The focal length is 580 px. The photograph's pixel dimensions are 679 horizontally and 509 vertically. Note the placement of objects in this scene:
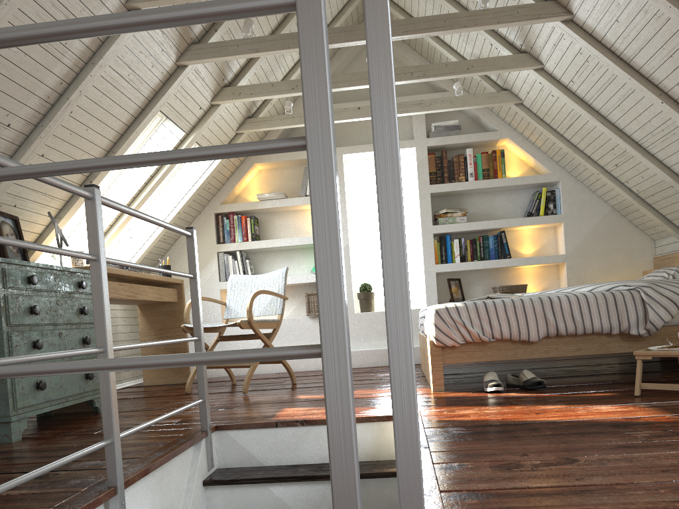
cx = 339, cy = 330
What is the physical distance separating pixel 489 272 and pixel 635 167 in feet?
4.67

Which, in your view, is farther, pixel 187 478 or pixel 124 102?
pixel 124 102

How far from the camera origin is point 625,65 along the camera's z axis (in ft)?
9.88

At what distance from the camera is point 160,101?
3.26 meters

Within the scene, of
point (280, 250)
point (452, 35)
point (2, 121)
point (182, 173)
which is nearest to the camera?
point (2, 121)

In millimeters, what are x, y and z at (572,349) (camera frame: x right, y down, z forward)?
(1182, 98, 2957)

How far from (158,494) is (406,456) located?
145 centimetres

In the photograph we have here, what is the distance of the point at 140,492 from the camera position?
1.83m

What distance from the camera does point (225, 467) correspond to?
8.16 ft

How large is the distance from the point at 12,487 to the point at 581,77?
11.6ft

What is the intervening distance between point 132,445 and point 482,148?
3931 mm

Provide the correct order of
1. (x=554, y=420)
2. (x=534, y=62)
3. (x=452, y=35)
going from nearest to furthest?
(x=554, y=420), (x=534, y=62), (x=452, y=35)

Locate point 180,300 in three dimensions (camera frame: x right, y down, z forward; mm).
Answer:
(-1234, -230, 4513)

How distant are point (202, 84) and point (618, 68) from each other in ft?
7.72

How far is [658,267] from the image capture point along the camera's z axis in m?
4.36

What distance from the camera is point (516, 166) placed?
4910 mm

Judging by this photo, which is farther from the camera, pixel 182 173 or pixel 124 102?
pixel 182 173

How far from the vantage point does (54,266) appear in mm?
2760

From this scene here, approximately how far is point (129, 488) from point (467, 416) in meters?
1.24

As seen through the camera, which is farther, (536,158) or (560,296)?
(536,158)

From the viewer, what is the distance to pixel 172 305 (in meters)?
4.52

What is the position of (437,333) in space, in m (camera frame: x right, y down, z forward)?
(0.50, 0.01, 2.96)

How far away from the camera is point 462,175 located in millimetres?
4788
